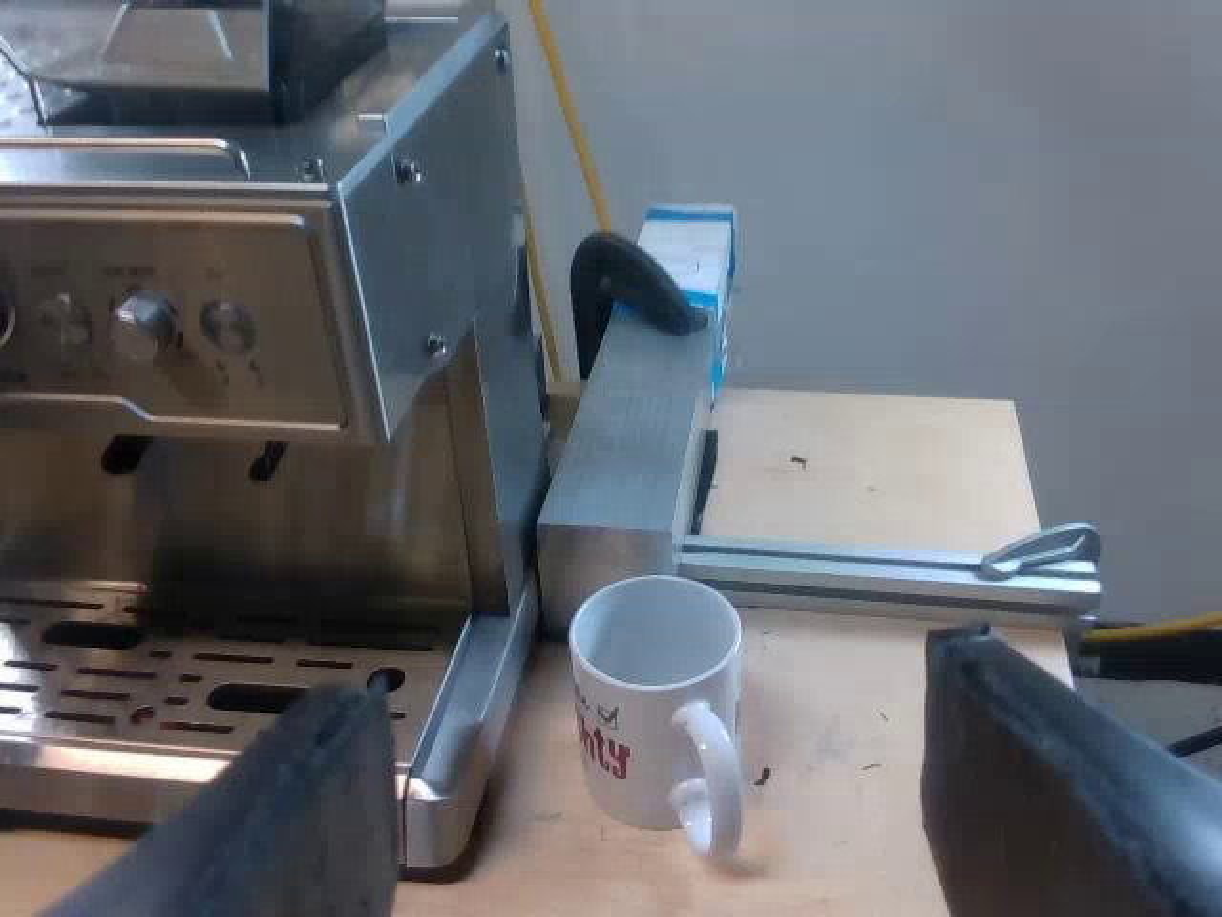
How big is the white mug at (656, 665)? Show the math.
Actual size ≈ 12.0 cm
Edge pixels: (655, 577), (658, 827)
Size in pixels = √((658 − 655)² + (827 − 577)²) = 250 px
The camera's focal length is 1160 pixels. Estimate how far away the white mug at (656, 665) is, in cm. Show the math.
Depth = focal length × actual size / size in pixels = 1160 × 12.0 / 250 = 55.7 cm
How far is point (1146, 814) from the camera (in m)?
0.079
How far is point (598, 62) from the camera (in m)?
1.283
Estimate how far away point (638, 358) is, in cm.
79.1
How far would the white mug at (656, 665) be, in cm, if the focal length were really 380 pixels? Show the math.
Depth = focal length × actual size / size in pixels = 380 × 12.0 / 250 = 18.2 cm
